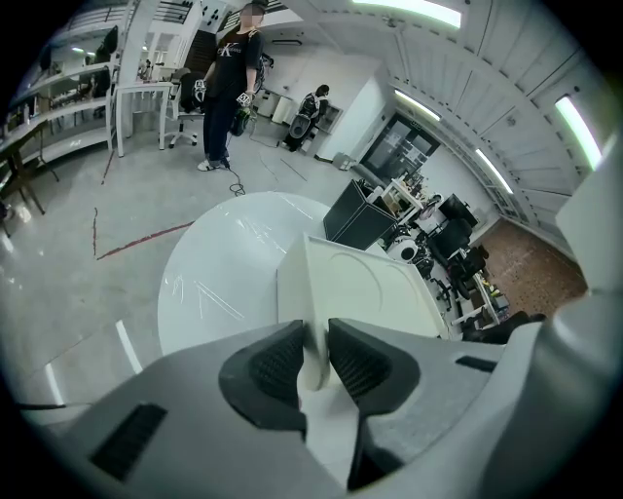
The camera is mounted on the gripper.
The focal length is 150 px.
Query: Work out how far the box seen at column 360, row 288 is from the spot at column 287, row 164. Use cm. Format: JSON
Result: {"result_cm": 263.8}
